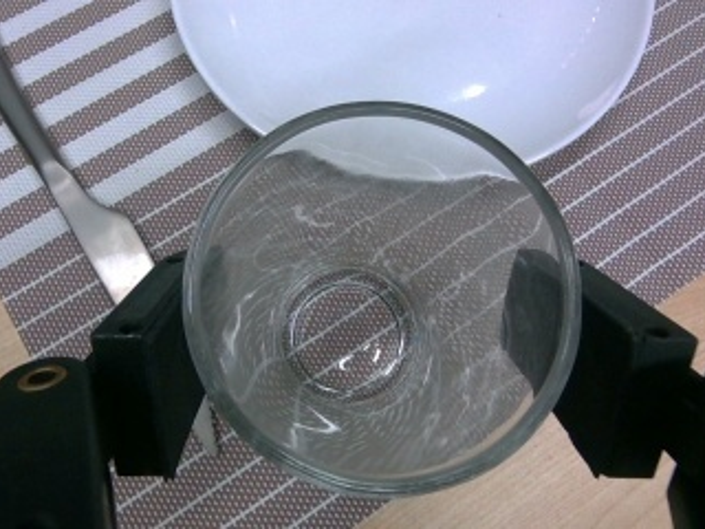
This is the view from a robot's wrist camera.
Does pixel (x=333, y=58) appear deeper in the image than pixel (x=646, y=446)? (Y/N)
Y

How far off is pixel (x=393, y=314) from pixel (x=624, y=263)? Round it.
approx 4 inches

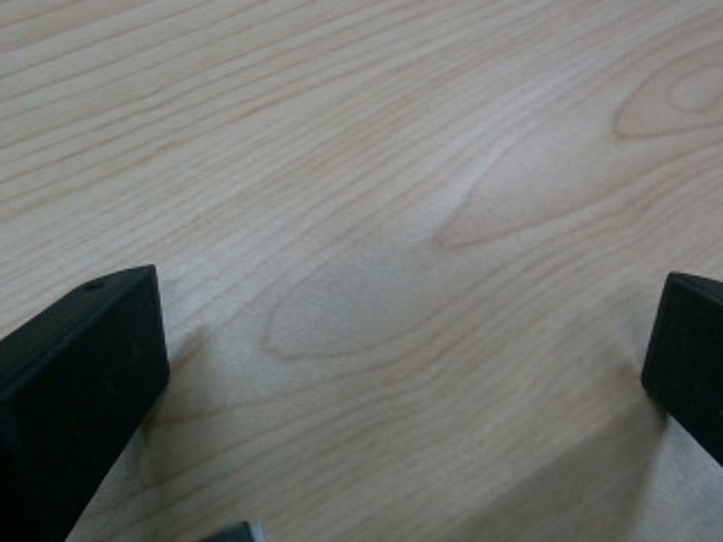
Does pixel (x=91, y=114) appear deeper in the image than pixel (x=708, y=348)? (Y/N)
Y

How far off is pixel (x=572, y=206) from pixel (x=581, y=450)? Round it.
approx 2 inches

